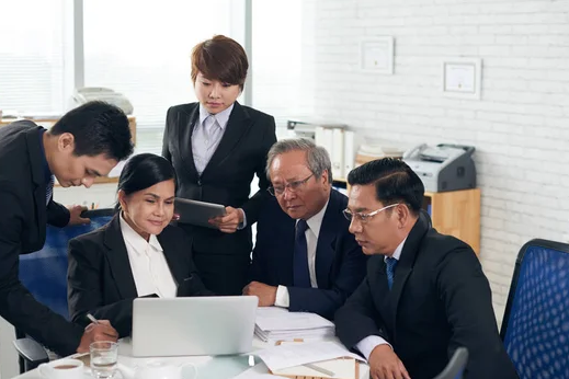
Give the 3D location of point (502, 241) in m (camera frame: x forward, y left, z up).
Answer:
(6.01, -1.44, -0.34)

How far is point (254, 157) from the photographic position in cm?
364

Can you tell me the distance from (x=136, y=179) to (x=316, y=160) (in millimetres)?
687

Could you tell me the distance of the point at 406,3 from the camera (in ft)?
21.5

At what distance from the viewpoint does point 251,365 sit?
8.35ft

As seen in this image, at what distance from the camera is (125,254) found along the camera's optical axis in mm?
2895

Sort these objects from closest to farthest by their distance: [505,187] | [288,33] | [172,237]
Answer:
[172,237]
[505,187]
[288,33]

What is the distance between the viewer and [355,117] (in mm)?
7079

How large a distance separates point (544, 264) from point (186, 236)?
119 centimetres

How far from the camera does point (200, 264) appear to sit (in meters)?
3.60

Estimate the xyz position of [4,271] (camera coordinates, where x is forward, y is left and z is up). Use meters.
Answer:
(2.54, 0.78, -0.23)

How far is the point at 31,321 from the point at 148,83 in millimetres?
4618

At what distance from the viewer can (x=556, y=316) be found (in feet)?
8.99

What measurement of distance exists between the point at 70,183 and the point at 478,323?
4.07 feet

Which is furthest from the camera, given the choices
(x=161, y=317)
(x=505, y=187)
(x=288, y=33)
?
(x=288, y=33)

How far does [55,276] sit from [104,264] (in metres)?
0.50

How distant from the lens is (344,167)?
6.78m

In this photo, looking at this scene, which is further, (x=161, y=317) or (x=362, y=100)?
(x=362, y=100)

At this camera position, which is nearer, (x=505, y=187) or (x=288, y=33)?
(x=505, y=187)

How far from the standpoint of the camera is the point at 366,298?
2.95 m

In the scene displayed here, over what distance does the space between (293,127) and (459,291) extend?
4.66m

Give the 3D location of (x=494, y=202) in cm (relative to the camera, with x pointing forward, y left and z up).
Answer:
(604, -140, -8)

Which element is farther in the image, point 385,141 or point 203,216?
point 385,141
